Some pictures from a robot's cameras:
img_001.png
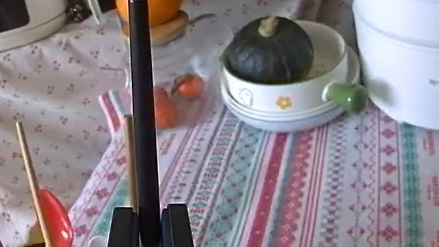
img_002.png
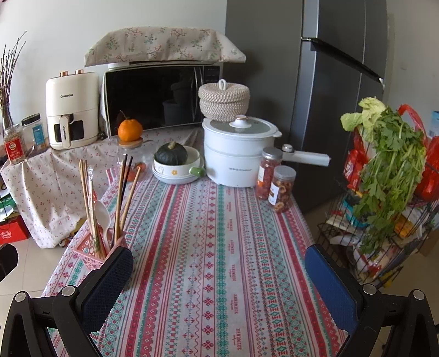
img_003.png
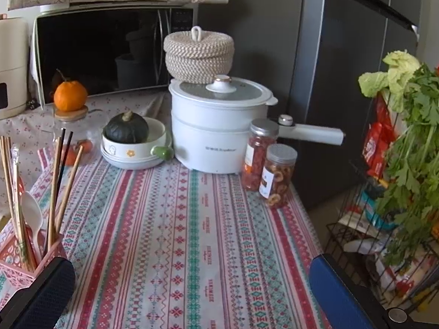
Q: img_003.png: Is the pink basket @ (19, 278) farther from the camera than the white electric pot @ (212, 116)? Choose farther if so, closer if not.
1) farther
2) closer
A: 2) closer
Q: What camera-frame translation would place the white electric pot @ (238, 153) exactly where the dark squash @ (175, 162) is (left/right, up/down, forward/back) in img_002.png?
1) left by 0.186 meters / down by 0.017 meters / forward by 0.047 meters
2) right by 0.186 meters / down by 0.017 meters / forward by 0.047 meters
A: 1) left by 0.186 meters / down by 0.017 meters / forward by 0.047 meters
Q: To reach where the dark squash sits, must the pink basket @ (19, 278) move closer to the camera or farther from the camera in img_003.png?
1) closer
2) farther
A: 2) farther
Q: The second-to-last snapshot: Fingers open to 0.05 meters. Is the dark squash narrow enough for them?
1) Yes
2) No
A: 2) No
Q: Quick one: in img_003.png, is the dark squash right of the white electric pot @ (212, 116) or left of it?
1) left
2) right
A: 1) left
